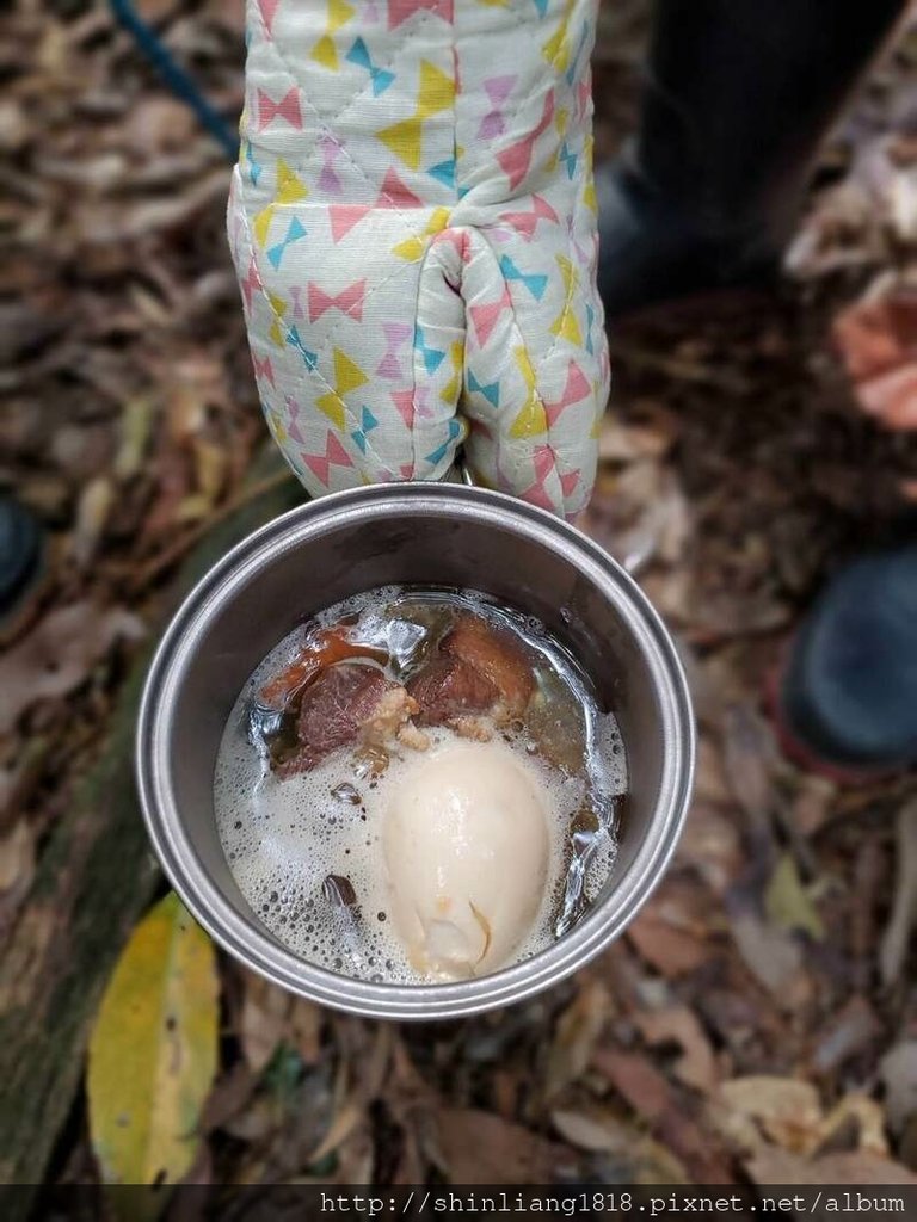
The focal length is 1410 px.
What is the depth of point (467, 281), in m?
0.30
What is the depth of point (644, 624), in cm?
30.7
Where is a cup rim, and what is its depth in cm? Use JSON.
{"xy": [252, 932], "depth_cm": 28.4}
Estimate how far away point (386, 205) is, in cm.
30.0
